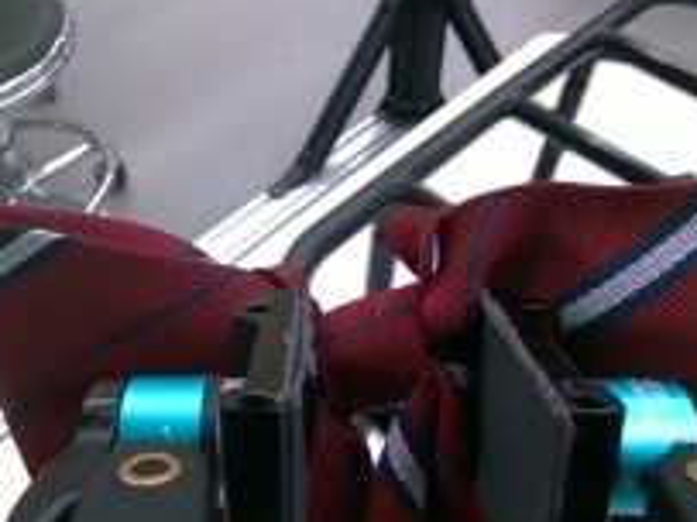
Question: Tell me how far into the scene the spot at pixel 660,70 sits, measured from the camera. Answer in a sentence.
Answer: In camera coordinates, the spot at pixel 660,70 has a depth of 211 millimeters.

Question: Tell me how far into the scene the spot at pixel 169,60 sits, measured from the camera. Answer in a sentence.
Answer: In camera coordinates, the spot at pixel 169,60 has a depth of 1719 millimeters.

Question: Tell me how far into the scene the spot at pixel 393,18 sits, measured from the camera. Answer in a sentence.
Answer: In camera coordinates, the spot at pixel 393,18 has a depth of 1319 millimeters.

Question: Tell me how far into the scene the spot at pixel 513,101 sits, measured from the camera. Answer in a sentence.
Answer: In camera coordinates, the spot at pixel 513,101 has a depth of 196 millimeters.

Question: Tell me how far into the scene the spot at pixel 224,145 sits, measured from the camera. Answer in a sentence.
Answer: In camera coordinates, the spot at pixel 224,145 has a depth of 1513 millimeters.

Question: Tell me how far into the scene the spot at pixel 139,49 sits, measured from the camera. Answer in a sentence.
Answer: In camera coordinates, the spot at pixel 139,49 has a depth of 1746 millimeters.

